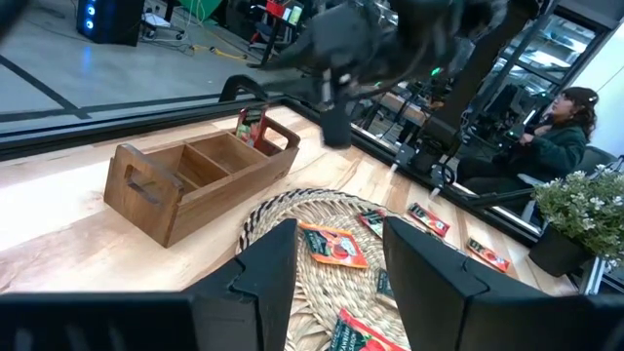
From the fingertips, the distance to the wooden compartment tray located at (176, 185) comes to 19.0 centimeters.
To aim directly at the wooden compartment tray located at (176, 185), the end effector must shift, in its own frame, down.
